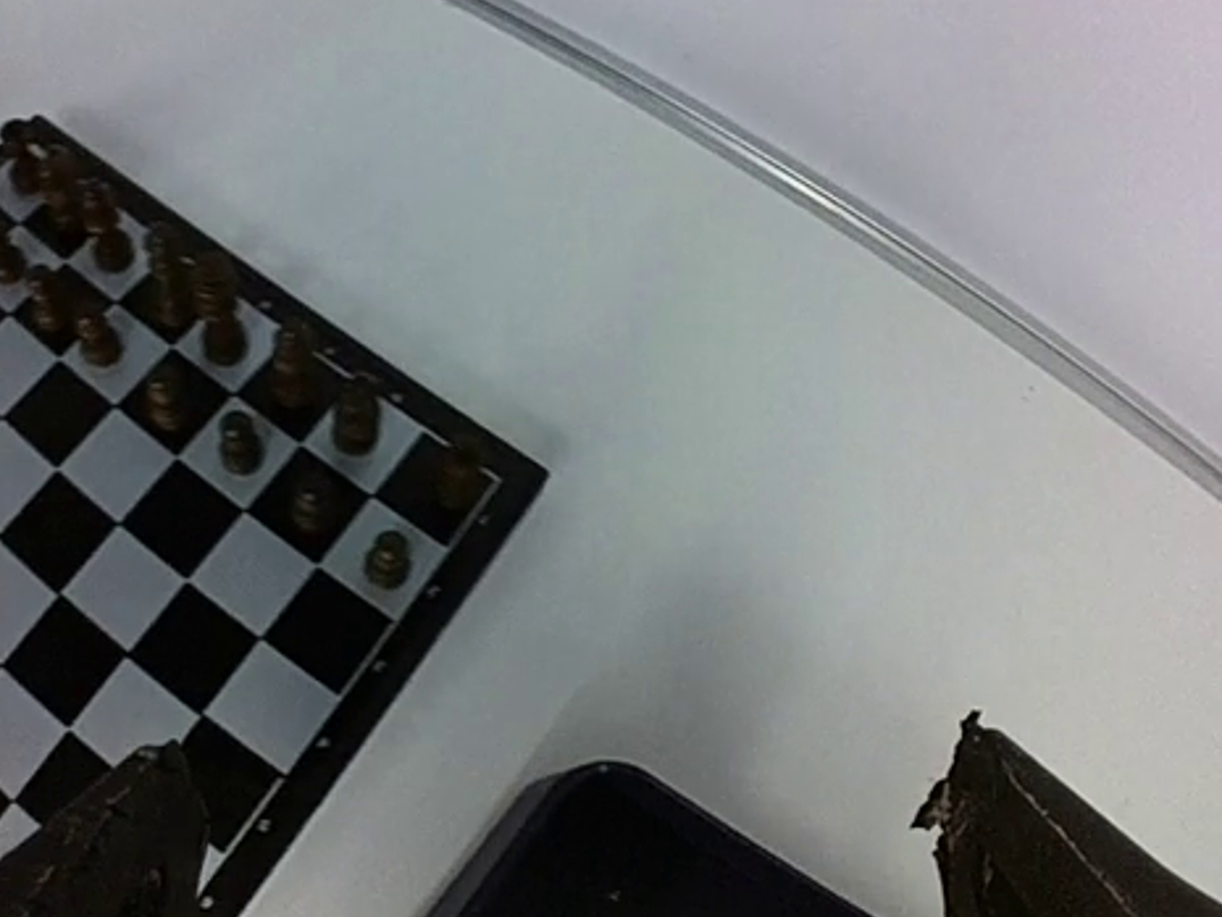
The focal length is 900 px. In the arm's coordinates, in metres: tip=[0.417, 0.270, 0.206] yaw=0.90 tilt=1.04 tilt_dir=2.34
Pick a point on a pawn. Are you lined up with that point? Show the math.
Pawn: pixel (6, 264)
Going straight down, the gripper lands at: (426, 836)
Offset right in the picture ≈ -0.182 m
Offset up in the picture ≈ 0.188 m
Picture right, in the arm's axes = (cos(yaw), sin(yaw)) = (cos(0.90), sin(0.90)) = (0.622, 0.783)
Picture up, in the arm's axes = (-sin(yaw), cos(yaw)) = (-0.783, 0.622)
Move = offset right × picture right + offset up × picture up = -0.182 × (0.622, 0.783) + 0.188 × (-0.783, 0.622) = (-0.260, -0.026) m
Target = tip + move = (0.417, 0.270) + (-0.260, -0.026) = (0.157, 0.244) m
Distance to move = √((-0.260)² + (-0.026)²) = 0.261 m
Lined up (within 0.02 m)? 0.261 ≥ 0.02, so no
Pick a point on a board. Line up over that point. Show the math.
Board: pixel (14, 581)
Going straight down, the gripper lands at: (426, 836)
Offset right in the picture ≈ -0.146 m
Offset up in the picture ≈ 0.067 m
Picture right, in the arm's axes = (cos(yaw), sin(yaw)) = (cos(0.90), sin(0.90)) = (0.622, 0.783)
Picture up, in the arm's axes = (-sin(yaw), cos(yaw)) = (-0.783, 0.622)
Move = offset right × picture right + offset up × picture up = -0.146 × (0.622, 0.783) + 0.067 × (-0.783, 0.622) = (-0.143, -0.073) m
Target = tip + move = (0.417, 0.270) + (-0.143, -0.073) = (0.274, 0.197) m
Distance to move = √((-0.143)² + (-0.073)²) = 0.161 m
Lined up before the move (within 0.02 m)? 0.161 ≥ 0.02, so no
